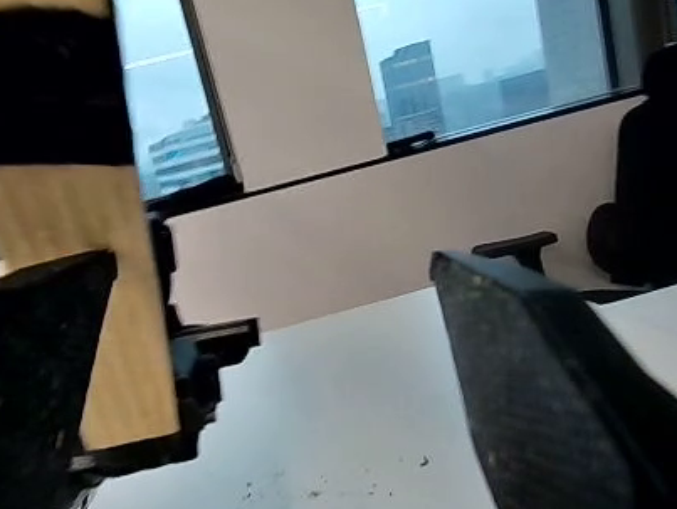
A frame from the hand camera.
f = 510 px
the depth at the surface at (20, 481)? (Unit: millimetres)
68mm.
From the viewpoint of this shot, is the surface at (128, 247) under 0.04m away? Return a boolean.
False
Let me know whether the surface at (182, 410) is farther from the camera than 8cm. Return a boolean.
True
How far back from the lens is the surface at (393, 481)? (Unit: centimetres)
51.4cm.
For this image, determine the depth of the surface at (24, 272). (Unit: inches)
3.4in.
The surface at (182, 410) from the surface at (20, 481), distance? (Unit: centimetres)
8.2cm.
